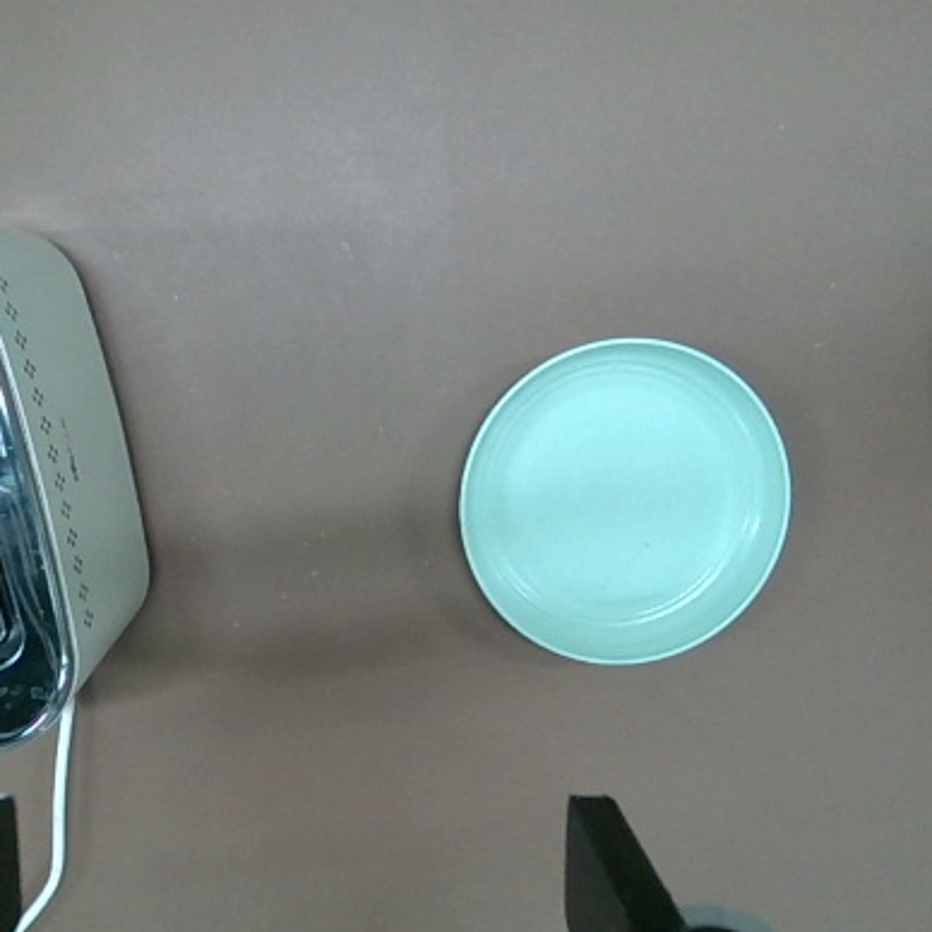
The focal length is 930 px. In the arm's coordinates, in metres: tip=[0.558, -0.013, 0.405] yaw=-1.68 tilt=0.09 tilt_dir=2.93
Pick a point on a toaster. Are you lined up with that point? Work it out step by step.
Toaster: at (61, 457)
Where the gripper would land: (343, 450)
Offset right in the image: about -0.130 m
Offset up in the image: about 0.019 m
Image right, in the arm's axes = (cos(yaw), sin(yaw)) = (cos(-1.68), sin(-1.68)) = (-0.109, -0.994)
Image up, in the arm's axes = (-sin(yaw), cos(yaw)) = (0.994, -0.109)
Move = offset right * image right + offset up * image up = -0.130 * (-0.109, -0.994) + 0.019 * (0.994, -0.109) = (0.033, 0.127) m
Target = tip + move = (0.558, -0.013) + (0.033, 0.127) = (0.591, 0.114) m
Length of the move = sqrt(0.033^2 + 0.127^2) = 0.131 m
Lined up (within 0.02 m)? 0.131 >= 0.02, so no
